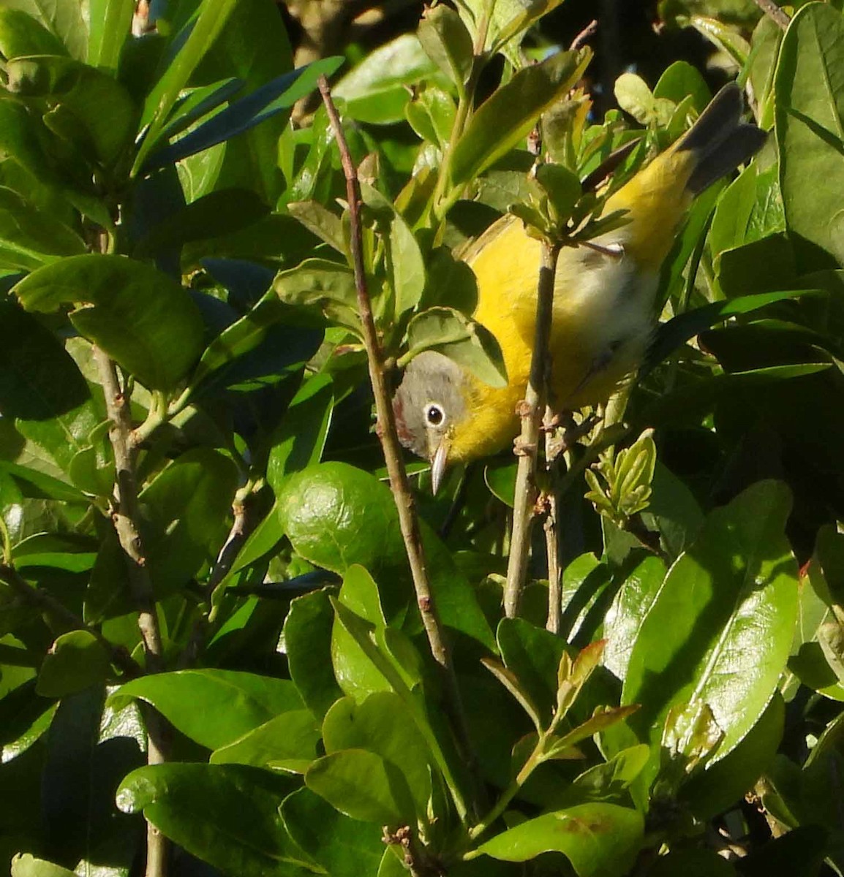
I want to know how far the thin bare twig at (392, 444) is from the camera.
384 mm.

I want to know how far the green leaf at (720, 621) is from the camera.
409 mm.

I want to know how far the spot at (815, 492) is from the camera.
489 mm.

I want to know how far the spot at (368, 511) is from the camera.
416 mm.

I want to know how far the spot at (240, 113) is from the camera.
451 mm.

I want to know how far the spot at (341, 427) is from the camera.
507 mm.

